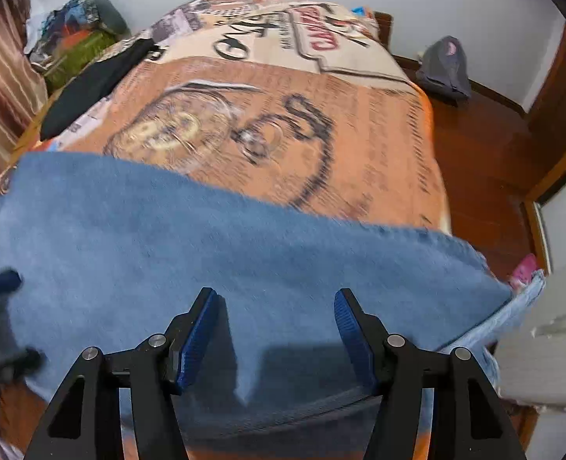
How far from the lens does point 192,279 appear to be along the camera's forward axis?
4.68 inches

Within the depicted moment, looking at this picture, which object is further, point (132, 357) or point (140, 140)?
point (140, 140)

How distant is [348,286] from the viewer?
0.420 ft

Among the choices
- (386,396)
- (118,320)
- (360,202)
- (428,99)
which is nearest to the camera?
(386,396)

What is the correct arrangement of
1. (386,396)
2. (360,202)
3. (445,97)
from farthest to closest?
(445,97), (360,202), (386,396)

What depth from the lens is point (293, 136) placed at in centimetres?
20.5

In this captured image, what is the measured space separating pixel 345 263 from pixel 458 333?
98mm

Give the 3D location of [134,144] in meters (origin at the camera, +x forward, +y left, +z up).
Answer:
(0.188, 0.140, 0.083)

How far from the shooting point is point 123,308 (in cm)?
10.4

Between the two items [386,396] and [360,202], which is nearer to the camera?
[386,396]

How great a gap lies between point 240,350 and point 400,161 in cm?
19.7

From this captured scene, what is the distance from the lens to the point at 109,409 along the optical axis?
4.5cm

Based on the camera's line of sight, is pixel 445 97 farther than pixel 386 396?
Yes

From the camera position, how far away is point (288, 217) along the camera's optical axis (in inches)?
5.47

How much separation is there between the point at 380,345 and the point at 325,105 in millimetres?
226

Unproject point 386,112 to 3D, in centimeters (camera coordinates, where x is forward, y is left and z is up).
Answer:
(22.4, -11.4, 12.9)

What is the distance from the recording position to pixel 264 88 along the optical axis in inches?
9.07

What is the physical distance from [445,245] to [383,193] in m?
0.065

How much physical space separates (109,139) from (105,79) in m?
0.197

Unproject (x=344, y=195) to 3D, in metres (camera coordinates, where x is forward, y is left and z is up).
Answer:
(0.178, -0.047, 0.026)

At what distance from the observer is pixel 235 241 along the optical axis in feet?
0.423

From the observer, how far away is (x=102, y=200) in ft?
0.417

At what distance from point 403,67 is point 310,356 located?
168.2cm
